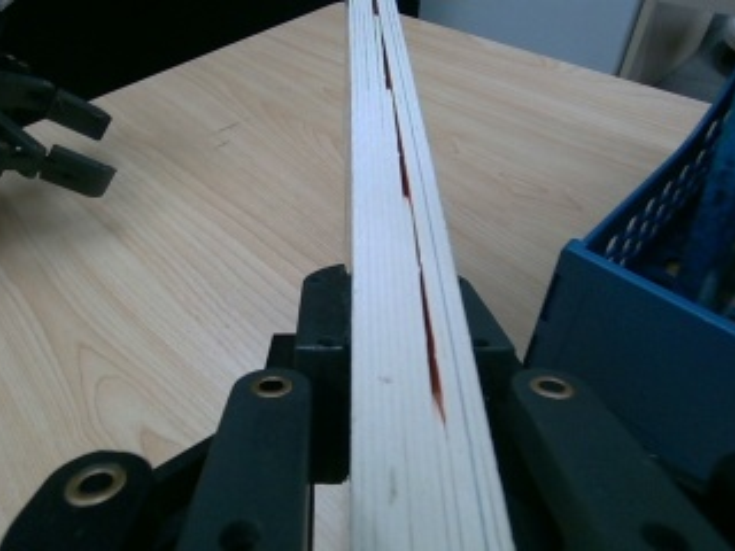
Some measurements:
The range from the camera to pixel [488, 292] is 28.3 cm.
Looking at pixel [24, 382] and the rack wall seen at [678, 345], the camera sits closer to the rack wall seen at [678, 345].
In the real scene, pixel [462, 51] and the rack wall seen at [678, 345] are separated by 42.0 cm, point to point.
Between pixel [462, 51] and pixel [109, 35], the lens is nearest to pixel [462, 51].
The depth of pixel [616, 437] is 6.3 cm.
